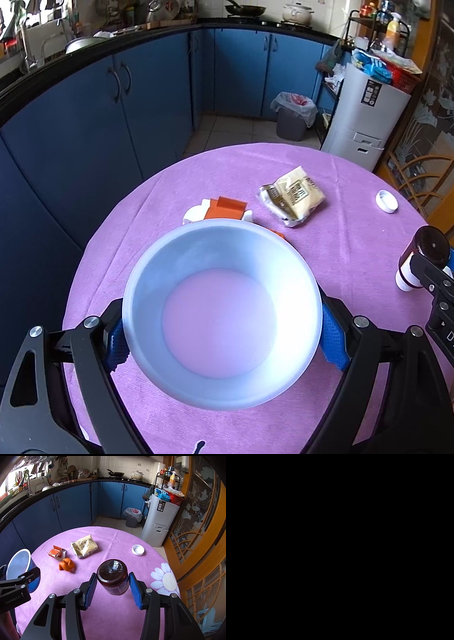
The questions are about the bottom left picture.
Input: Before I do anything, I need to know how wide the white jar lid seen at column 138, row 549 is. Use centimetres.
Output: 4.2 centimetres
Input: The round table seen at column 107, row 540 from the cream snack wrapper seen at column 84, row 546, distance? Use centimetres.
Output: 8.7 centimetres
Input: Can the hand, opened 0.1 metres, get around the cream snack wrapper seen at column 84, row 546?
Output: Yes
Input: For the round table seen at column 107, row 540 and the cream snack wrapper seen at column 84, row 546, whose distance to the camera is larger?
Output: The round table
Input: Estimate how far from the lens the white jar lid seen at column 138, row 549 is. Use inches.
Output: 11.1 inches
